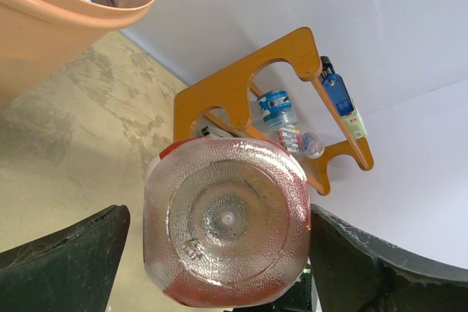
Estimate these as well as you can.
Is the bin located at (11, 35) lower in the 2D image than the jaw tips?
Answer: no
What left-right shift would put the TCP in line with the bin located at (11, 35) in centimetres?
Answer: 11.8 to the left
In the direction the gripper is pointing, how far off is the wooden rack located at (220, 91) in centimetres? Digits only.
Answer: 39.5
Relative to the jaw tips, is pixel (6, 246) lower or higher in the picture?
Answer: lower
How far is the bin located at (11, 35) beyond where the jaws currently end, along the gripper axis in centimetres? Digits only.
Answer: 8.5
